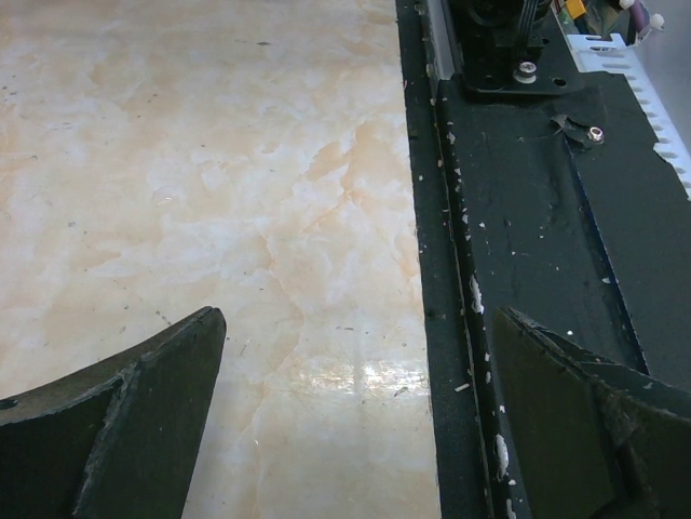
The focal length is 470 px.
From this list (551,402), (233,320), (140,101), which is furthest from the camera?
(140,101)

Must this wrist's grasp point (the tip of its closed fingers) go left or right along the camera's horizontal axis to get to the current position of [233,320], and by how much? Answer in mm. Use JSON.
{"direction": "left", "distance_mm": 48}

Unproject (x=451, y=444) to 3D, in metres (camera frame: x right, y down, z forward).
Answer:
(0.040, 0.070, 0.175)

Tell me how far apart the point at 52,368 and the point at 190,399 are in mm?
87

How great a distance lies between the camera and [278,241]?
21.0 centimetres

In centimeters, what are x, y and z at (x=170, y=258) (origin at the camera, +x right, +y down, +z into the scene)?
(-7.6, 0.0, 20.3)

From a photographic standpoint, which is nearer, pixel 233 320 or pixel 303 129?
pixel 233 320

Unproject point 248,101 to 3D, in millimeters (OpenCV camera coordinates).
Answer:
(-54, -88, 260)

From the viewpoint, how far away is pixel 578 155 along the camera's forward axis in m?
0.24

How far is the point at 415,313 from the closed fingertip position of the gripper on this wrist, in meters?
0.05

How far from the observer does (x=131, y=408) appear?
0.09 meters

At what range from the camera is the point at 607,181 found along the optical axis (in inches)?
9.00

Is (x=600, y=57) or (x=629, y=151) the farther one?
(x=600, y=57)

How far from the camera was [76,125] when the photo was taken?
0.24m

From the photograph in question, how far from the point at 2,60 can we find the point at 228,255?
0.20 metres

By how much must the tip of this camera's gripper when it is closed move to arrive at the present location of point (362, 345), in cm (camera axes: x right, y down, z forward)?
(0.3, 1.5, 3.5)

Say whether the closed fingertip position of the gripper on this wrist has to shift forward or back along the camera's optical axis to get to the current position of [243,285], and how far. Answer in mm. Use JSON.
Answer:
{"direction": "forward", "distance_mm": 48}

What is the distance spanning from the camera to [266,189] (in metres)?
0.23

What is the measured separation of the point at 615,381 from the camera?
0.286ft

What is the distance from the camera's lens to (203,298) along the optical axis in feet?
0.63

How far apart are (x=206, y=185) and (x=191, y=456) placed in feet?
0.45

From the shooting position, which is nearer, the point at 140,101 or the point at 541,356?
the point at 541,356

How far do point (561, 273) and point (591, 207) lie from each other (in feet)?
0.14

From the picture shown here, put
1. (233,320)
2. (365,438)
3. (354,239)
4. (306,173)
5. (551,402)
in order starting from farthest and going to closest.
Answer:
(306,173) > (354,239) > (233,320) > (365,438) > (551,402)

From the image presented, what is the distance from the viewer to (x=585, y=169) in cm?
23.3

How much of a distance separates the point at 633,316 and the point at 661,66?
0.20 metres
